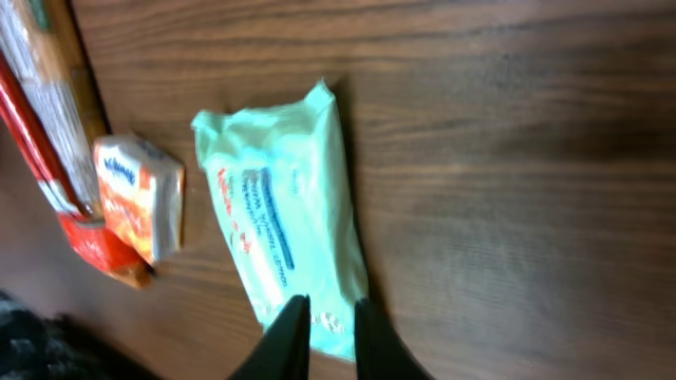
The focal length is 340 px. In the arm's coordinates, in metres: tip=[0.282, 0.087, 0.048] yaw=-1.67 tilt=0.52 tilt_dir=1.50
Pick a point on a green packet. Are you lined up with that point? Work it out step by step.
Green packet: at (270, 153)
Spot straight below the gripper: (407, 219)
Gap right in the picture ~ -0.053 m
Gap up in the picture ~ 0.026 m
Picture right, in the arm's axes = (cos(yaw), sin(yaw)) = (cos(-1.67), sin(-1.67)) = (-0.099, -0.995)
Picture up, in the arm's axes = (-sin(yaw), cos(yaw)) = (0.995, -0.099)
Move = gap right * picture right + gap up * picture up = -0.053 * (-0.099, -0.995) + 0.026 * (0.995, -0.099) = (0.031, 0.050) m
Target = tip + move = (0.282, 0.087) + (0.031, 0.050) = (0.313, 0.137) m
Distance to move = sqrt(0.031**2 + 0.050**2) = 0.059 m
Lined up (within 0.02 m)? 0.059 >= 0.02, so no
